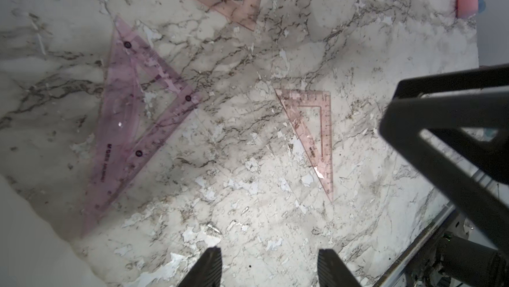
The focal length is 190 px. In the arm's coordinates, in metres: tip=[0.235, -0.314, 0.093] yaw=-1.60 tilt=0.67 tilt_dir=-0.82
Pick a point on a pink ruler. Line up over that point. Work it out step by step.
Pink ruler: at (122, 153)
Where the gripper would land: (221, 209)
Error right in the image ≈ -0.068 m
Error up in the image ≈ 0.046 m
Image right, in the arm's axes = (cos(yaw), sin(yaw)) = (cos(-1.60), sin(-1.60)) = (-0.029, -1.000)
Image up, in the arm's axes = (-sin(yaw), cos(yaw)) = (1.000, -0.029)
Move = error right · image right + error up · image up = -0.068 · (-0.029, -1.000) + 0.046 · (1.000, -0.029) = (0.048, 0.067) m
Target = tip + move = (0.235, -0.314) + (0.048, 0.067) = (0.283, -0.247) m
Length of the move = √(0.048² + 0.067²) = 0.082 m
Lined up before moving (within 0.02 m)? 0.082 ≥ 0.02, so no
